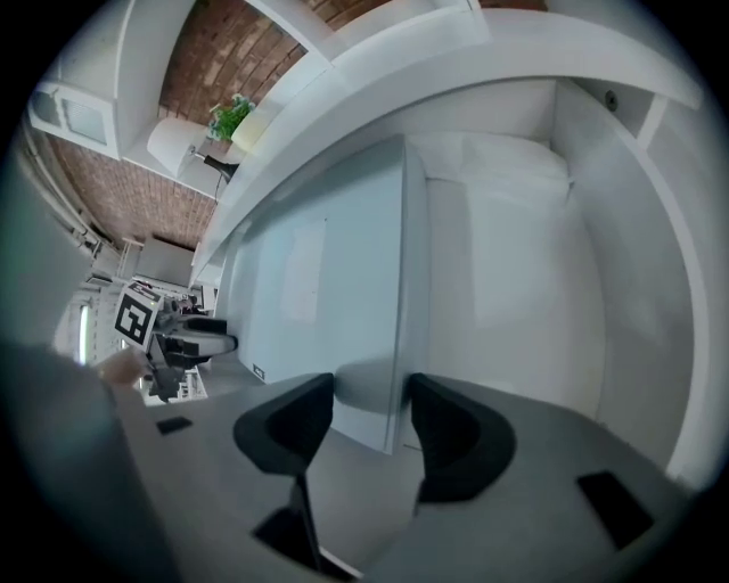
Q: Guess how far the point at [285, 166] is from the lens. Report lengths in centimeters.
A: 9
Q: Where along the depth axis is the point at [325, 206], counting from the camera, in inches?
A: 5
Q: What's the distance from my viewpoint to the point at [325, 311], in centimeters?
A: 12
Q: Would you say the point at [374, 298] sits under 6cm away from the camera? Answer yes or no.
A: no
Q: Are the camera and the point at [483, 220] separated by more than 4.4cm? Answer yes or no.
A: yes
